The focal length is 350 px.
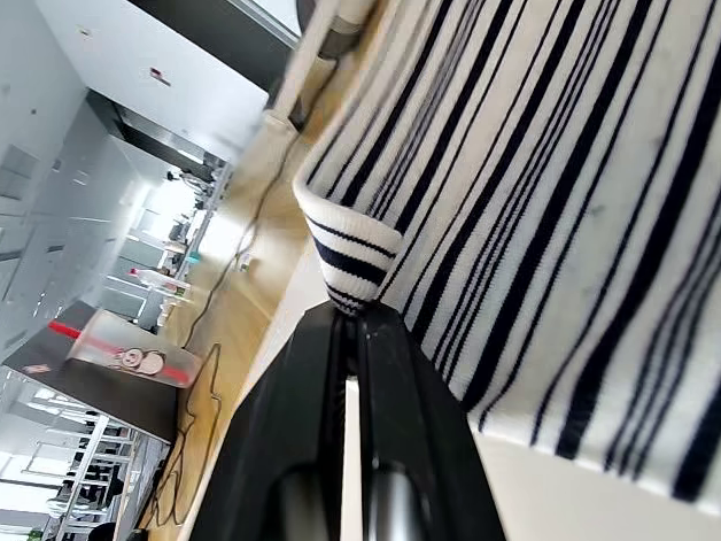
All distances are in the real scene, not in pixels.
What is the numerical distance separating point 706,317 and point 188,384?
0.613 metres

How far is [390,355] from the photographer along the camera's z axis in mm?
66

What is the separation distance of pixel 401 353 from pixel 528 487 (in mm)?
65

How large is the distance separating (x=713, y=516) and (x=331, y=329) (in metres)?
0.093

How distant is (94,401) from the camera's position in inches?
18.22

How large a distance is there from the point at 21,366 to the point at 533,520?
57.7 centimetres

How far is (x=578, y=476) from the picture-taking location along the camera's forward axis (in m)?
0.089

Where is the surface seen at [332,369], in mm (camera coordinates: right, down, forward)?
(-5, 19, 65)

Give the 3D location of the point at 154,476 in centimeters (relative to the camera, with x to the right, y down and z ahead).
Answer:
(-32.4, 32.4, 52.9)

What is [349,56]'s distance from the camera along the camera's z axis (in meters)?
0.552

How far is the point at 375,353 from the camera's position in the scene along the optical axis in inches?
2.62

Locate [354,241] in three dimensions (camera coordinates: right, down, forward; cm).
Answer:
(-0.1, -0.7, 8.0)

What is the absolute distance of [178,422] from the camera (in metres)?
0.547

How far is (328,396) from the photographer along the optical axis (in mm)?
60

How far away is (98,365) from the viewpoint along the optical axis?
51.1 cm

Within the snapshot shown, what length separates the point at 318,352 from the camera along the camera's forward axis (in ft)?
0.222

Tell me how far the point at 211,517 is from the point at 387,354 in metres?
0.037
